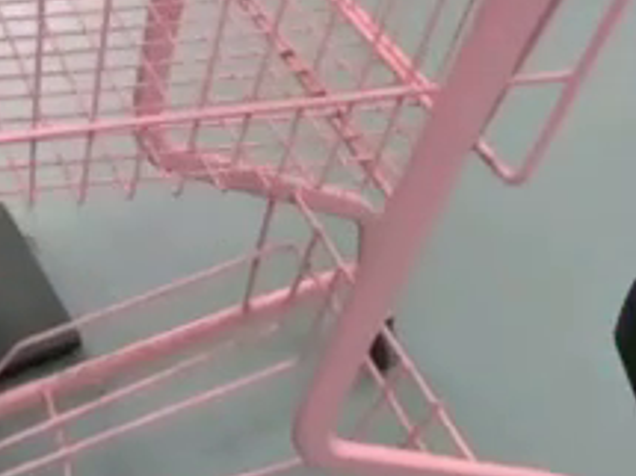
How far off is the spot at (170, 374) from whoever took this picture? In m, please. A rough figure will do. It's about 1.13 metres away.
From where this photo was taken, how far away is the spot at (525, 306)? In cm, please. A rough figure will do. Looks like 140 centimetres.
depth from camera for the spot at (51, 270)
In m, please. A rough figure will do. 1.31 metres.
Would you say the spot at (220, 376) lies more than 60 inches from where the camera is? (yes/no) No.
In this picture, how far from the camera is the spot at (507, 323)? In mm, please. I'd estimate 1371 millimetres.
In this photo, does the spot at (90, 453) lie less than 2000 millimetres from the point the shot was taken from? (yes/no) Yes.
